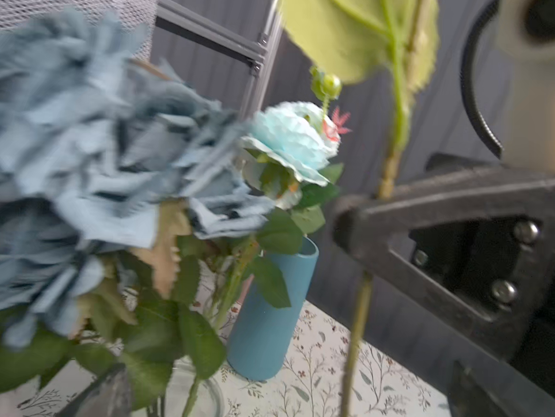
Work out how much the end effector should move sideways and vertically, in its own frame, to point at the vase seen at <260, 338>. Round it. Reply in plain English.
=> The alignment correction needed for the vase seen at <260, 338> in the gripper's own frame is 0.04 meters left and 0.29 meters down.
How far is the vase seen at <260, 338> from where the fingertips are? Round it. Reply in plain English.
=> The gap between the jaw tips and the vase seen at <260, 338> is about 0.40 meters.
